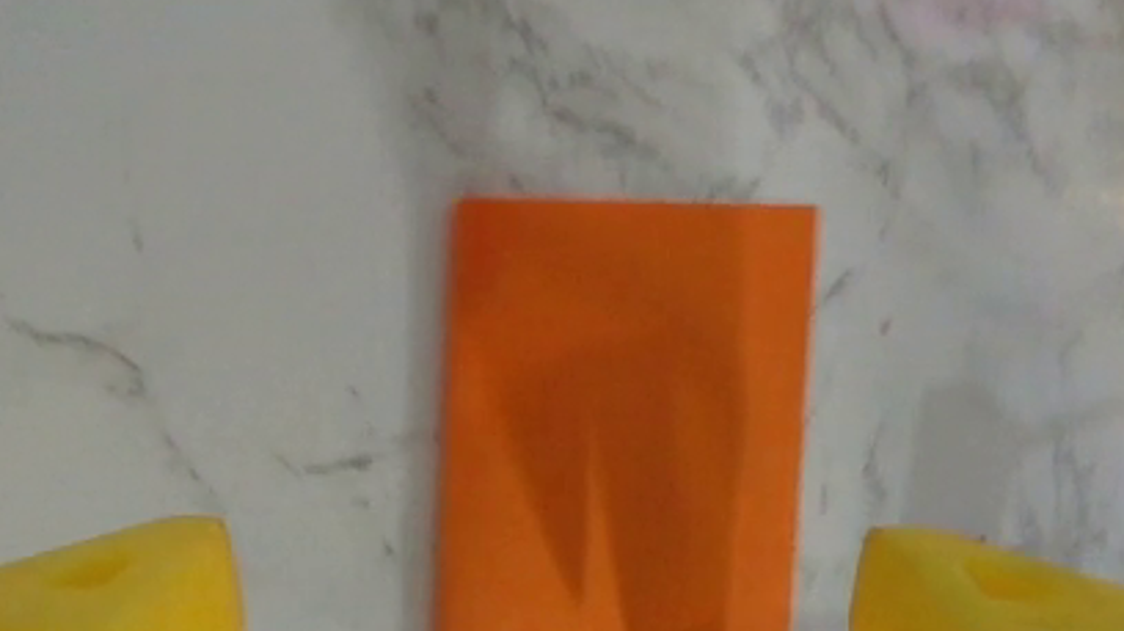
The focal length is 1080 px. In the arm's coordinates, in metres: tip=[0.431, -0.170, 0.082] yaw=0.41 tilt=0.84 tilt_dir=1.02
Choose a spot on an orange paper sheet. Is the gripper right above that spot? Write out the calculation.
Orange paper sheet: at (629, 337)
Spot straight below the gripper: (208, 431)
Offset right in the picture ≈ 0.078 m
Offset up in the picture ≈ 0.006 m
Picture right, in the arm's axes = (cos(yaw), sin(yaw)) = (cos(0.41), sin(0.41)) = (0.917, 0.399)
Picture up, in the arm's axes = (-sin(yaw), cos(yaw)) = (-0.399, 0.917)
Move = offset right · picture right + offset up · picture up = 0.078 · (0.917, 0.399) + 0.006 · (-0.399, 0.917) = (0.069, 0.037) m
Target = tip + move = (0.431, -0.170) + (0.069, 0.037) = (0.500, -0.133) m
Length of the move = √(0.069² + 0.037²) = 0.078 m
Lined up (within 0.02 m)? 0.078 ≥ 0.02, so no
